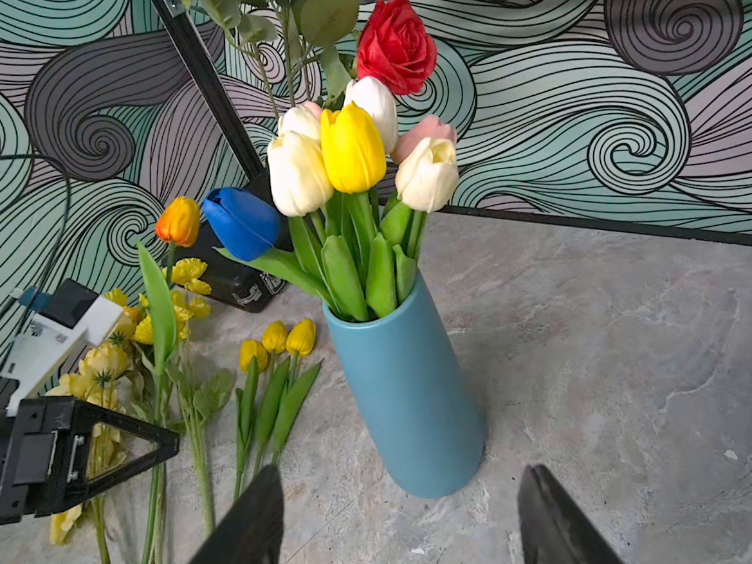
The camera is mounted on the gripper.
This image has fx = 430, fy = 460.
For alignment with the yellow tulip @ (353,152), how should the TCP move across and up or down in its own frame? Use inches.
left: 1.0in; up: 1.0in
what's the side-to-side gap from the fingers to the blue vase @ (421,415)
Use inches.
right: 0.7in
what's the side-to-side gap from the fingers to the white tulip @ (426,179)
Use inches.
right: 0.5in
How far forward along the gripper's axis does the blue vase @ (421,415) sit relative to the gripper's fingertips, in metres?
0.177m
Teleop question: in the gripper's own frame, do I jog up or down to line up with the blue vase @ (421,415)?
down
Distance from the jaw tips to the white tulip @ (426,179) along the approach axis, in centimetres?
15.5cm
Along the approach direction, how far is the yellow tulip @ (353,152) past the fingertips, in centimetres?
16.1cm
